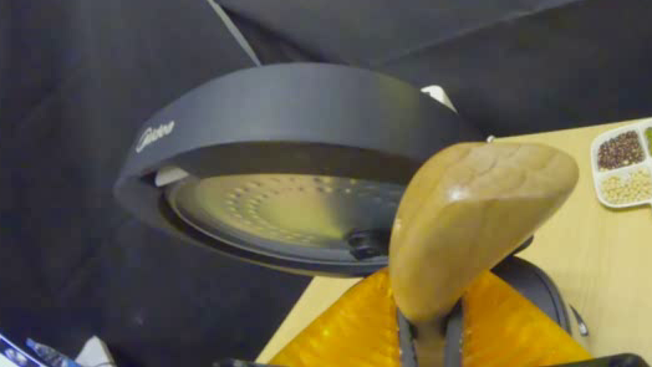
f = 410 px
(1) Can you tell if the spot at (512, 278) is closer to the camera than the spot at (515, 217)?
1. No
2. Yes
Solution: 1. No
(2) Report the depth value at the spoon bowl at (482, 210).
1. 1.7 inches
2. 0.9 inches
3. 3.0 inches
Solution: 3. 3.0 inches
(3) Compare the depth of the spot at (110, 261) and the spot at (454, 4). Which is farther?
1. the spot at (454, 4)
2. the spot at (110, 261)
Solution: 2. the spot at (110, 261)
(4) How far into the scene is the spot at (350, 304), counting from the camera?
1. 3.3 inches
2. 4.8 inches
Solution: 2. 4.8 inches
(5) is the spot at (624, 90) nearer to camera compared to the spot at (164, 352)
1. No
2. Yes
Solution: 2. Yes
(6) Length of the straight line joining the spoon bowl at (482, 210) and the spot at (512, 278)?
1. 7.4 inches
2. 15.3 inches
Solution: 1. 7.4 inches
